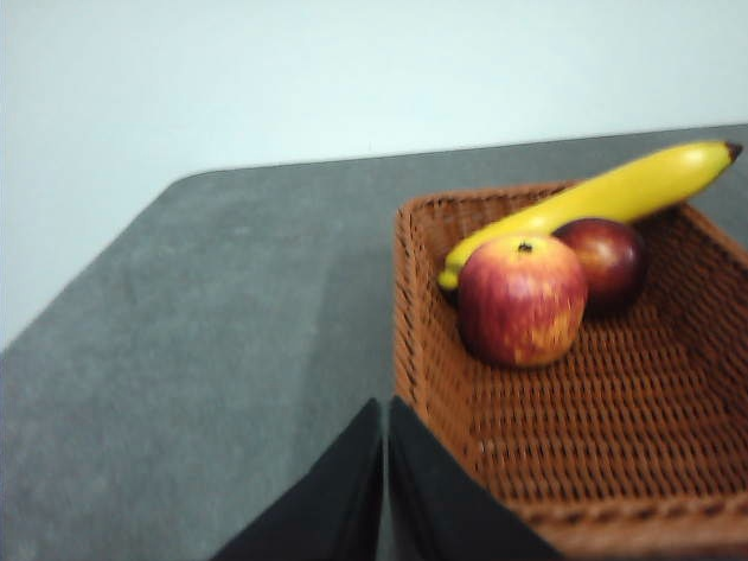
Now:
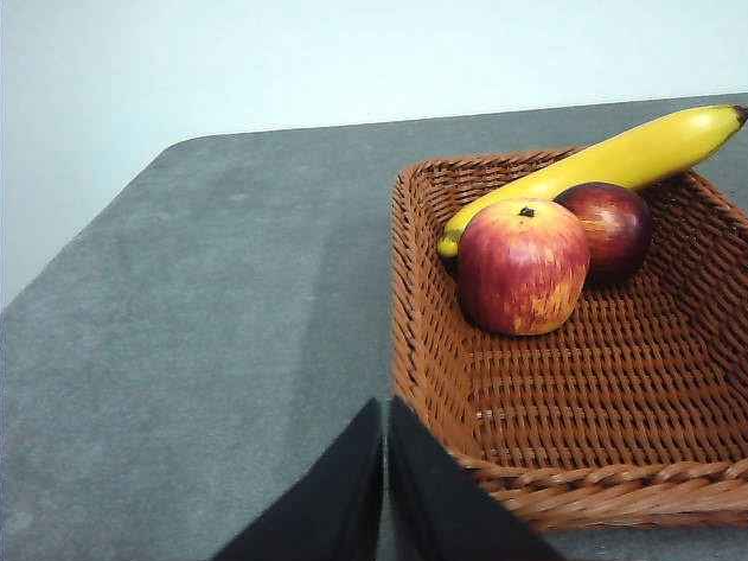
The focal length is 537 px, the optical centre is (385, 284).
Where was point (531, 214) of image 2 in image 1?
[529, 249]
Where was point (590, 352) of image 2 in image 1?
[591, 383]
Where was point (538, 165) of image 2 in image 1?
[536, 200]
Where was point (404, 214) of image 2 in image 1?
[405, 247]
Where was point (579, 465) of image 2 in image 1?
[580, 497]
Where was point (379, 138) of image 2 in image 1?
[381, 172]
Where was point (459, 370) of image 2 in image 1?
[460, 402]
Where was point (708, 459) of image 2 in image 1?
[709, 490]
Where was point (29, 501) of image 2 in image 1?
[33, 535]
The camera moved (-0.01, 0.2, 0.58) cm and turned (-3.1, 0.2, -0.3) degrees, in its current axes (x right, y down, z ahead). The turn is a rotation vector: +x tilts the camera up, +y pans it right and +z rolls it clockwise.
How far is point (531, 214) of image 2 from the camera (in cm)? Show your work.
In image 1: (529, 249)
Lens distortion: small
Without the rotation = (529, 249) rotated by (3.1, -0.2, 0.3) degrees = (528, 220)
Disparity in y = 220 - 214 = 6 px, too small to triangulate
Depth ≈ 28.3 cm
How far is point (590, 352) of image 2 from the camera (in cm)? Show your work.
In image 1: (591, 383)
Lens distortion: small
Without the rotation = (591, 383) rotated by (3.1, -0.2, 0.3) degrees = (587, 354)
Disparity in x = 587 - 590 = -3 px, too small to triangulate
Depth ≈ 29.3 cm
